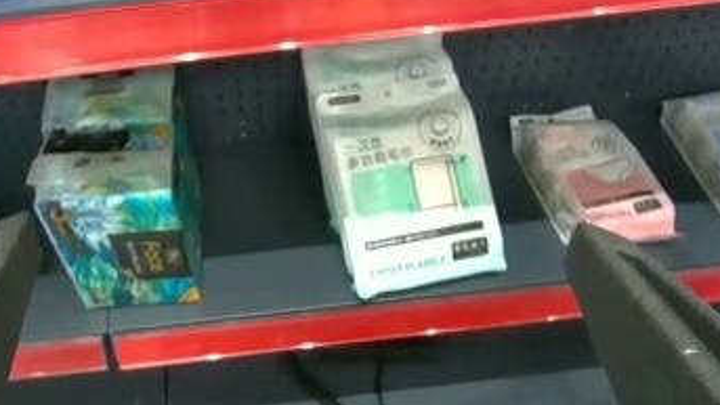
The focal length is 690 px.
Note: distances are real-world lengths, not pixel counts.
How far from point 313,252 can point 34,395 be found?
57.5cm

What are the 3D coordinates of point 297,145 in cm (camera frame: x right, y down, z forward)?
(-8.8, -7.6, 94.3)

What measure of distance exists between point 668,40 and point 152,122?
26.41 inches

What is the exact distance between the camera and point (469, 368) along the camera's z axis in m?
1.139

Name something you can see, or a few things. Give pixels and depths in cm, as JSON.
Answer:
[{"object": "white-and-green pouch", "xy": [410, 168], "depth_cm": 78.7}, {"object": "teal carton", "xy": [120, 189], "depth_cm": 61.0}]

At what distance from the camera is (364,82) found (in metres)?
0.822

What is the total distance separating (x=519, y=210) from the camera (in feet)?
2.888

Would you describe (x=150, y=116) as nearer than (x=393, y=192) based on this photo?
Yes

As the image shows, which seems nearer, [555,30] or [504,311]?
[504,311]

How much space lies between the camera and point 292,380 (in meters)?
1.088

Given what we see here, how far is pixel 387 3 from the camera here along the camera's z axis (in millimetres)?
473

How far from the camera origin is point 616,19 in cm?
92.2

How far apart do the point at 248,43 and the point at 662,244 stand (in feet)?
1.965

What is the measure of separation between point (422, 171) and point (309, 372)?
45.8 cm

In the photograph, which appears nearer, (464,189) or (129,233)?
(129,233)

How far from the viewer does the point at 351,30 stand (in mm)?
476

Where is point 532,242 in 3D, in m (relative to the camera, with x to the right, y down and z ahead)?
(0.199, 0.049, 0.845)

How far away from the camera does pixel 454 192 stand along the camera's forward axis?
79.3 centimetres
